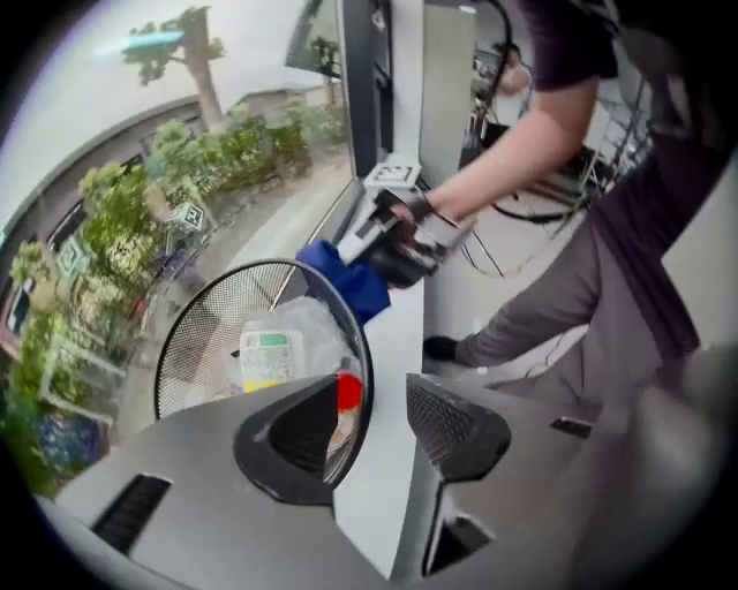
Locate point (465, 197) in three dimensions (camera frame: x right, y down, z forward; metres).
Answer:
(0.124, -0.128, 0.196)

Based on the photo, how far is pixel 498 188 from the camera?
0.18m

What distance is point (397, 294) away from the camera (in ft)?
1.42

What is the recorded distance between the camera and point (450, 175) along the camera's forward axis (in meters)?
1.37

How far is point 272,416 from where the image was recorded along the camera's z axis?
56 mm

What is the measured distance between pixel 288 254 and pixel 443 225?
1.535ft

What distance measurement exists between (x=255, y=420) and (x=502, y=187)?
0.31 metres

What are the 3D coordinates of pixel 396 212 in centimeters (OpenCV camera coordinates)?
(3.1, -10.2, 20.4)

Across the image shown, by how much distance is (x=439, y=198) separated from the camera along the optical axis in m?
0.21

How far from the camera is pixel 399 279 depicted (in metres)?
0.23

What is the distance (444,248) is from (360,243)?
9.8cm

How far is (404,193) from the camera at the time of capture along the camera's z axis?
0.19 metres

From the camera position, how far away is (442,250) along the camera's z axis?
7.68 inches
